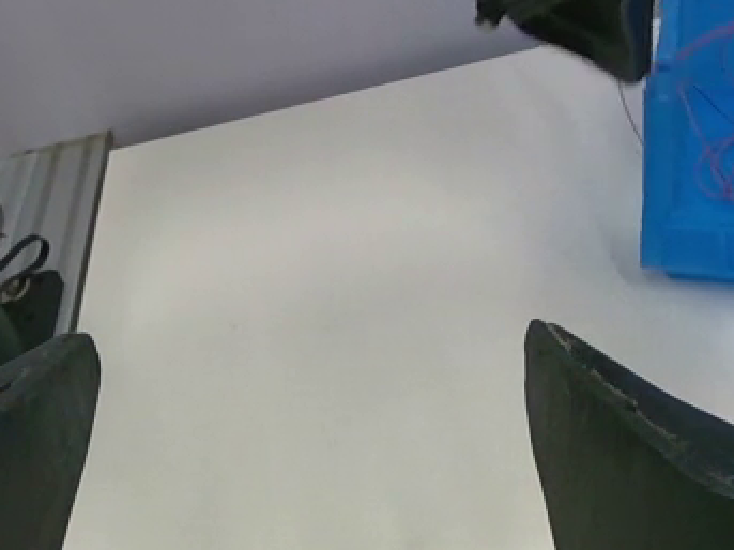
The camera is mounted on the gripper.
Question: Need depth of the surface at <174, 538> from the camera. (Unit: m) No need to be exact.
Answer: Approximately 0.42 m.

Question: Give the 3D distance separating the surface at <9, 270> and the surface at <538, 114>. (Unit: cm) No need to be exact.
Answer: Looks like 41 cm.

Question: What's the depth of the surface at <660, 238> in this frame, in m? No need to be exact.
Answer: Looks like 0.45 m.

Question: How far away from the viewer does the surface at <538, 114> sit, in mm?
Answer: Maybe 639 mm.

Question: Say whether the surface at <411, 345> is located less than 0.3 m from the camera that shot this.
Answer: No

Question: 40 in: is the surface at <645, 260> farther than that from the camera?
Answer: No

